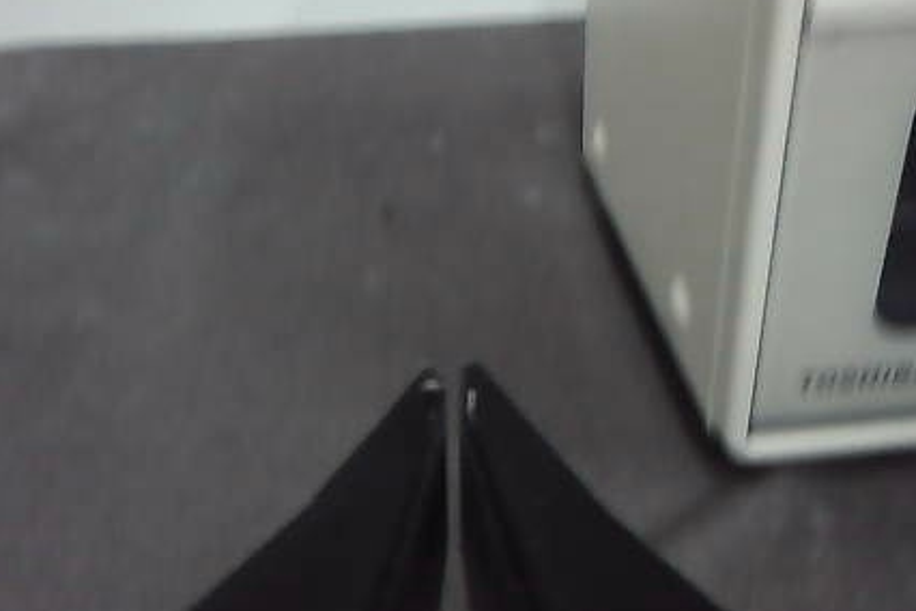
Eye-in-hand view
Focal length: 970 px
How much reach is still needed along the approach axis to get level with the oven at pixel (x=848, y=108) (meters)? approx. 0.124 m
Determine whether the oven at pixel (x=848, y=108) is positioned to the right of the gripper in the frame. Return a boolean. true
